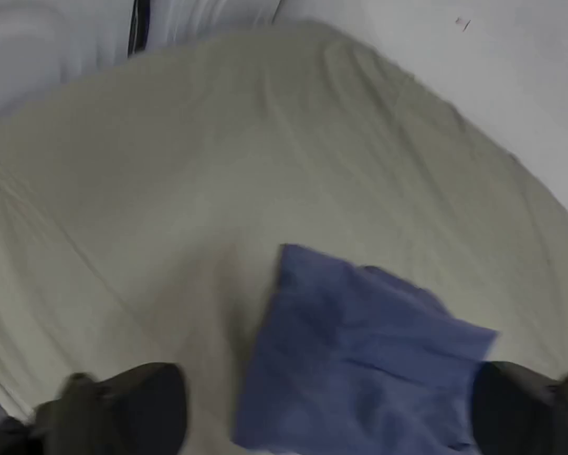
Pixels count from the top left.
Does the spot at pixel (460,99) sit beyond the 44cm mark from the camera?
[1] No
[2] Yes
[2]
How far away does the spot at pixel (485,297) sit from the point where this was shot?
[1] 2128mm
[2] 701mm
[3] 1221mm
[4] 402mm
[4]
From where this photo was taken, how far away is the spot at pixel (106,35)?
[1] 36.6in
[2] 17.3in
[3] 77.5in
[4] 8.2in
[2]
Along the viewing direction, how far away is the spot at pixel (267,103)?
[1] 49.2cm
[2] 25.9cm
[1]
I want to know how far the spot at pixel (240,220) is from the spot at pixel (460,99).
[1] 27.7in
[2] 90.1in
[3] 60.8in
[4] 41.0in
[4]
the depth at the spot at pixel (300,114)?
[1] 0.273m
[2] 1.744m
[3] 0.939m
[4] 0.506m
[4]
